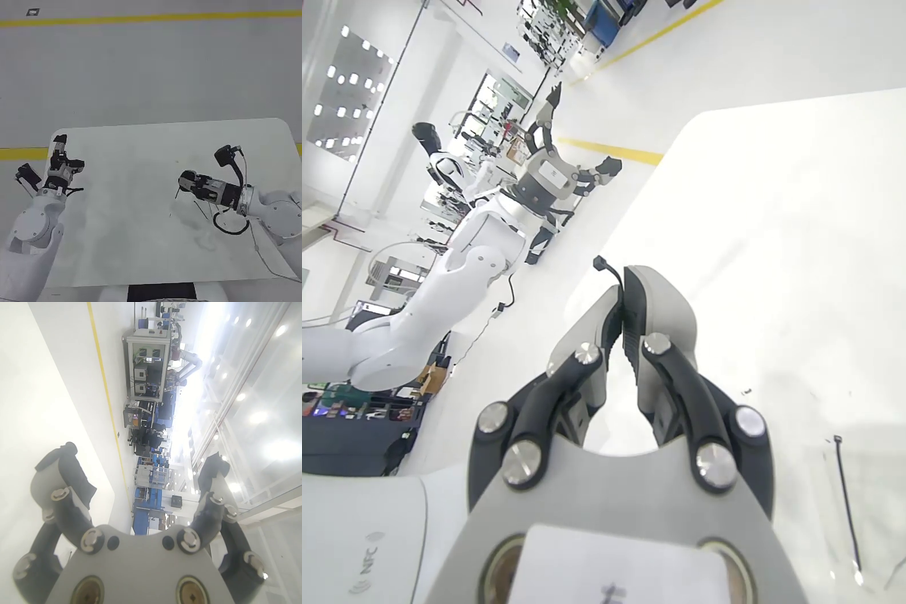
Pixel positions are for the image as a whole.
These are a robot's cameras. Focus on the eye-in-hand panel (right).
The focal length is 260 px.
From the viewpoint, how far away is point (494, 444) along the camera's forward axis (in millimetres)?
70

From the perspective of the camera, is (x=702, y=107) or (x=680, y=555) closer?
(x=680, y=555)

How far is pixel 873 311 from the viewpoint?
22.1 centimetres

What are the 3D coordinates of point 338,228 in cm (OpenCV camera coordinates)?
(-561.7, -160.9, 574.9)

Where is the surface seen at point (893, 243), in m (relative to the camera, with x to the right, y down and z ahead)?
(0.280, -0.057, 0.222)

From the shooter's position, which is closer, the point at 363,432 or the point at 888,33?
the point at 888,33

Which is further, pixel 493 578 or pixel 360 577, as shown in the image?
pixel 360 577

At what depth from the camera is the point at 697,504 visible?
54mm

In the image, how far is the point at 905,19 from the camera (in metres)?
0.794

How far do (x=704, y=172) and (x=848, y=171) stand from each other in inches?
9.05

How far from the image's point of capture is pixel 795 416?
0.805 feet

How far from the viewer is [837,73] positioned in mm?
947

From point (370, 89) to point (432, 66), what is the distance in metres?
1.296

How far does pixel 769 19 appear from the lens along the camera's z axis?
135.1cm

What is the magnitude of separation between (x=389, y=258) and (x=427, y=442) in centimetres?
420.3

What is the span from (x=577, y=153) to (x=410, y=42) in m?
4.866

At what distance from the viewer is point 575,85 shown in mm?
4517
